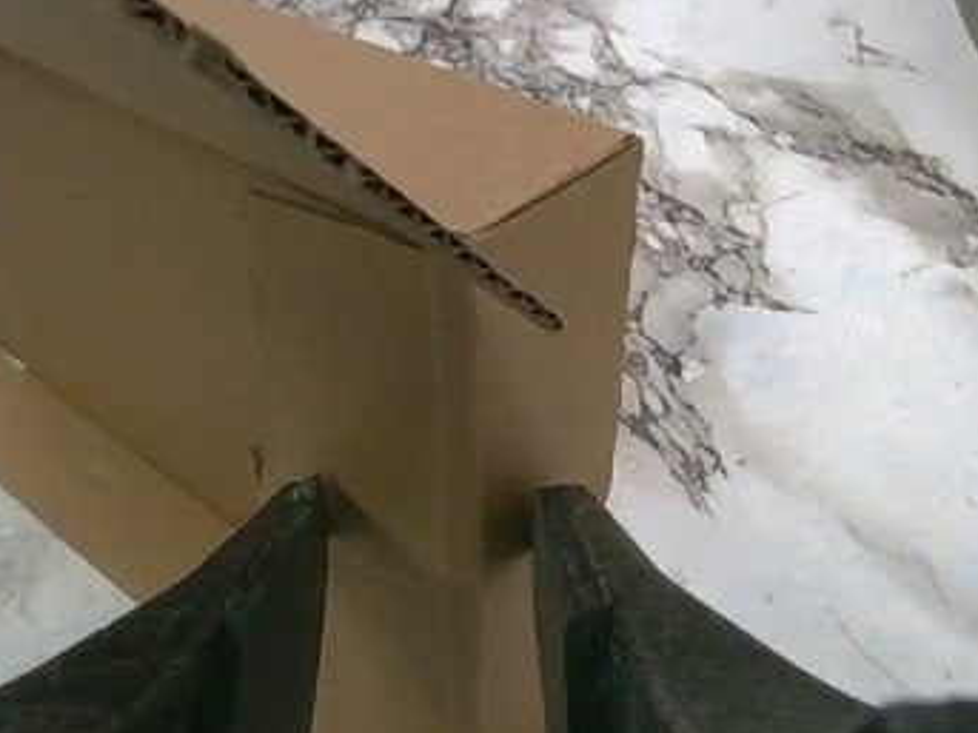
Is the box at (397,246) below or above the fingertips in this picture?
above
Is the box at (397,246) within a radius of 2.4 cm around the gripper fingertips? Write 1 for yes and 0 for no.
0
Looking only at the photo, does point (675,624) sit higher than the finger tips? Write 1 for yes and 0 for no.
0
